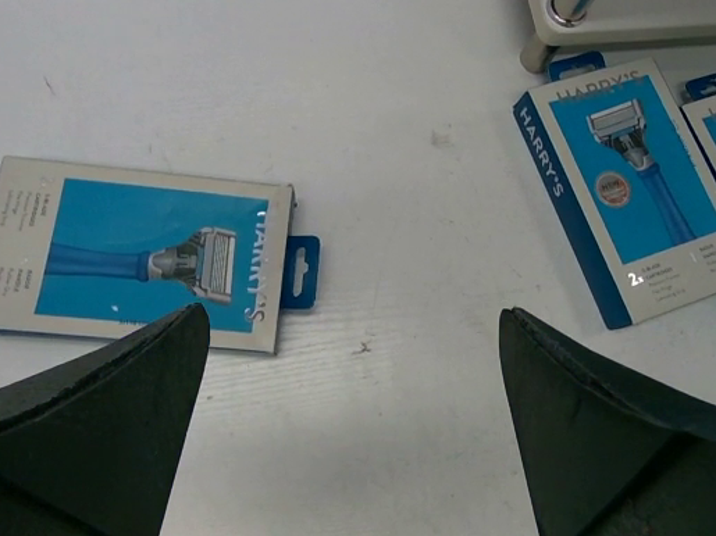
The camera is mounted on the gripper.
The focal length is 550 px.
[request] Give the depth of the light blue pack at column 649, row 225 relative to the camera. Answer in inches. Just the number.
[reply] 15.4
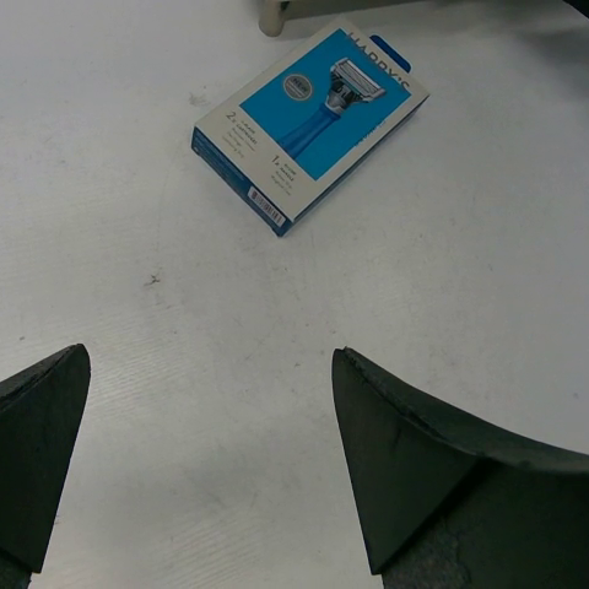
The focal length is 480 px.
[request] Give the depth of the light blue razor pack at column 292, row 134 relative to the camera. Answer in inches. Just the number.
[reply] 15.6
